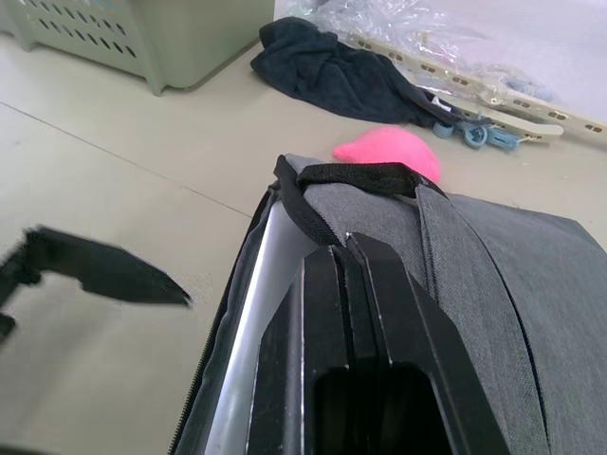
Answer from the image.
Prompt: Hey, which is nearer the camera, the spot at pixel 552,441 or the spot at pixel 469,152?
Response: spot at pixel 552,441

Prompt: Tell me if the spot at pixel 170,70 is beyond 200mm from the camera. True or false?
Response: true

Prompt: Would the spot at pixel 132,104 be farther from the viewpoint than the spot at pixel 291,183? True or false?
Response: true

Prompt: Tell me the distance from the viewpoint to the spot at pixel 338,112. Measure in millimetres. Leave out the unit.
Response: 466

Prompt: Guess how far the spot at pixel 41,39 is from the lens. Measure in millimetres. Leave out the unit.
Response: 477

